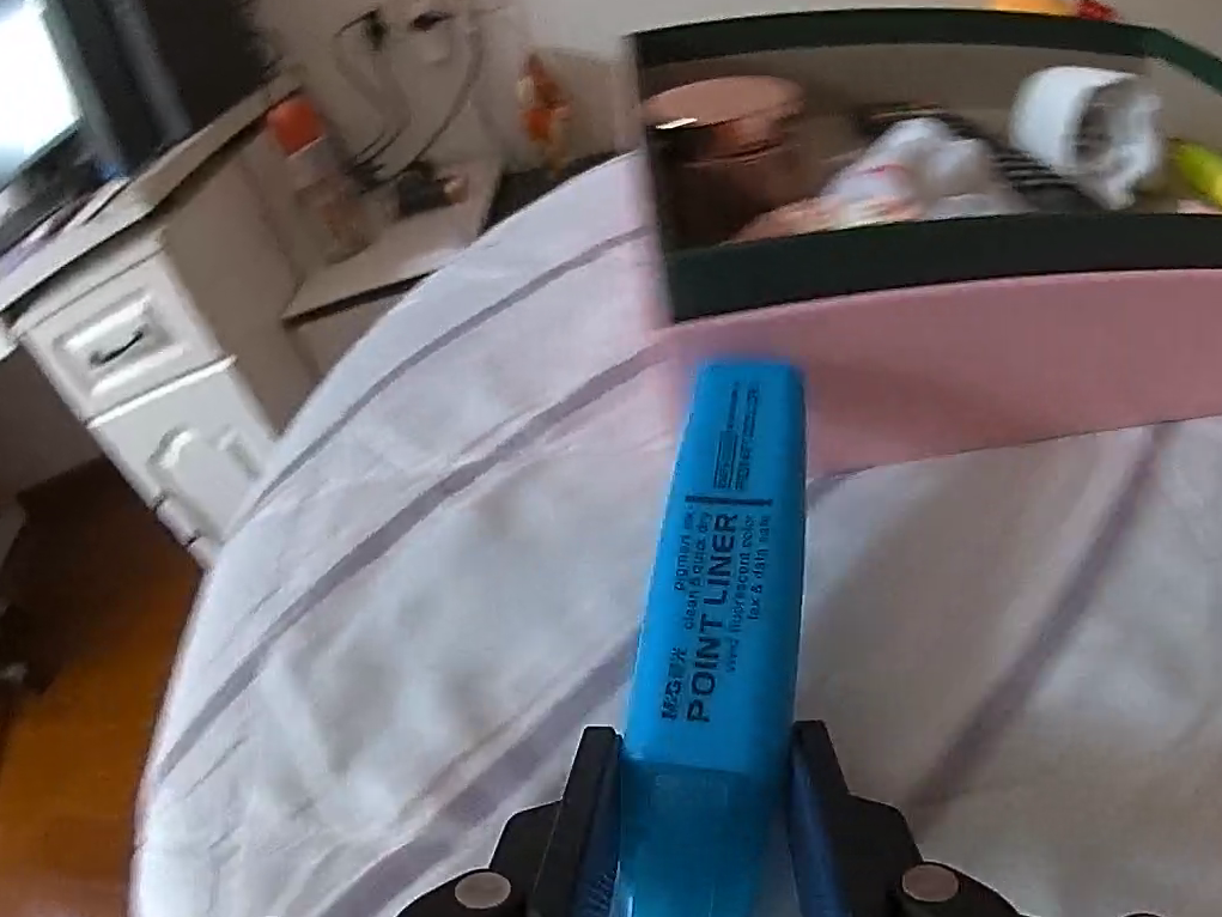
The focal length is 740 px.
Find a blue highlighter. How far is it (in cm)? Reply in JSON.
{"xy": [710, 709], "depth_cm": 10.1}
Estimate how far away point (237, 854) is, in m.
0.119
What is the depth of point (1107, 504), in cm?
14.5
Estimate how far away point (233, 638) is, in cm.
15.5
